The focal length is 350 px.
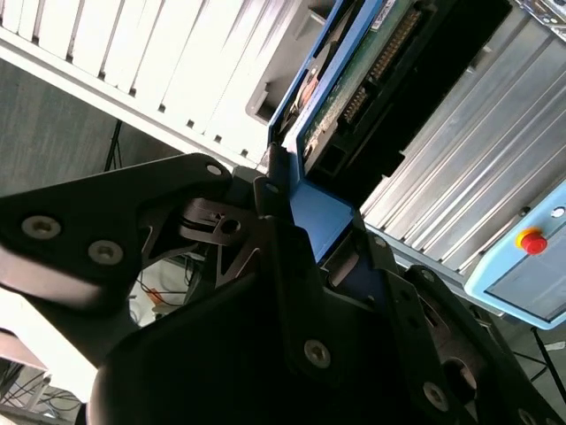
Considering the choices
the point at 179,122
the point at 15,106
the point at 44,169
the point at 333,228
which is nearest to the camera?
the point at 333,228

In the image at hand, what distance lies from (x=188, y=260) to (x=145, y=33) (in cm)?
102.3

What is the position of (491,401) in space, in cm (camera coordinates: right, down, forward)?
(5.2, 4.8, 8.6)

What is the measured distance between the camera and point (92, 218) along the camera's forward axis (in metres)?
0.075

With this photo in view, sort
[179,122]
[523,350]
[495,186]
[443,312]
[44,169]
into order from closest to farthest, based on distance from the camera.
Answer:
[443,312] → [179,122] → [495,186] → [44,169] → [523,350]

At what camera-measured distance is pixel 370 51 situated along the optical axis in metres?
0.118

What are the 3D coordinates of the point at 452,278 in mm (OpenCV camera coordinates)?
(280, 112, 573)

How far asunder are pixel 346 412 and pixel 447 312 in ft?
0.197

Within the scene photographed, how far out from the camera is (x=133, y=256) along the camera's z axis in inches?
2.82

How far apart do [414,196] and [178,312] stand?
19.06 inches

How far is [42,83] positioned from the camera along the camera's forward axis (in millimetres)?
1145

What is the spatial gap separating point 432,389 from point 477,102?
45.2 cm

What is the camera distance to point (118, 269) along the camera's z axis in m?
0.068

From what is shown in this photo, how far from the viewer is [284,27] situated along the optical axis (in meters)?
0.395

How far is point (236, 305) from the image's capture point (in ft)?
0.244

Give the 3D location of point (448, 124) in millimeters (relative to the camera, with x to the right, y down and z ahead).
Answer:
(214, -111, 447)

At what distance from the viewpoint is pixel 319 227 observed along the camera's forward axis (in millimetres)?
132

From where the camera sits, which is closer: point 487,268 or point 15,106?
point 487,268

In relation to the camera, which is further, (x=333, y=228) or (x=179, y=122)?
(x=179, y=122)

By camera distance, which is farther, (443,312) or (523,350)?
(523,350)

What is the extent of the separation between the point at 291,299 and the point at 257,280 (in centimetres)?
1.2

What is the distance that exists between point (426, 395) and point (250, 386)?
0.036 meters

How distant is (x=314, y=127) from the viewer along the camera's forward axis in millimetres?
149
